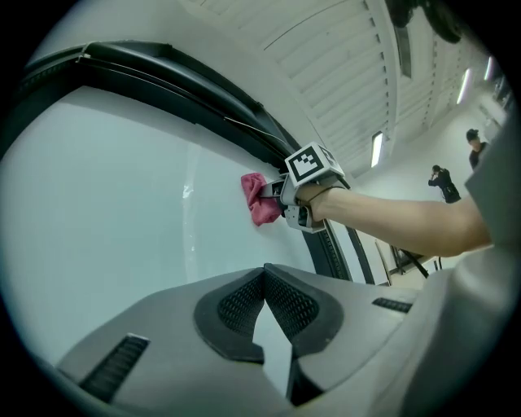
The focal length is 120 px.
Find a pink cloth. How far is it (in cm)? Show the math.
Pixel: (264, 210)
Endpoints: (253, 173), (269, 222)
Apparent span = sqrt((269 - 253)**2 + (222 - 173)**2) = 52 px
True span ~ 13.8 cm
Distance = focal length * true span / apparent span = 120 * 13.8 / 52 = 31.8 cm
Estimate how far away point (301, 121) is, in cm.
130.4
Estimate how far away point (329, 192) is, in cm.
19.6
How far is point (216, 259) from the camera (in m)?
0.18
